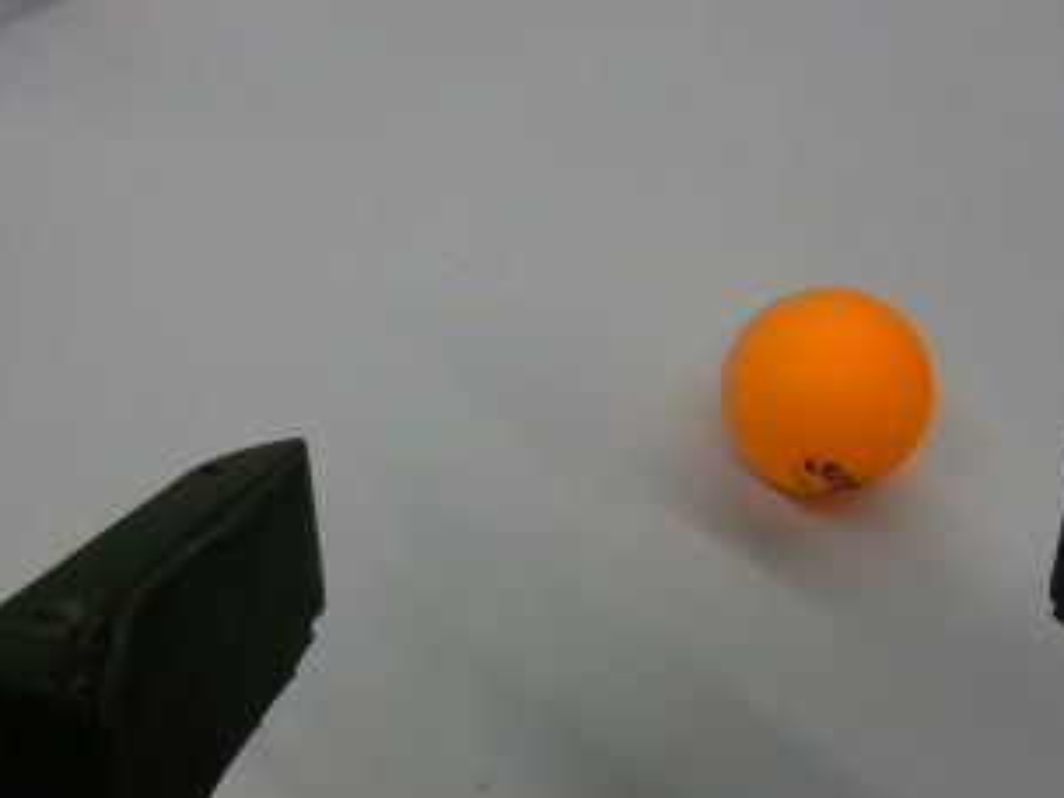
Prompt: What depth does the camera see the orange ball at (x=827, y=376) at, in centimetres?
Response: Roughly 13.0 cm.

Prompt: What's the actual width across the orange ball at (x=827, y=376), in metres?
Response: Around 0.038 m across.

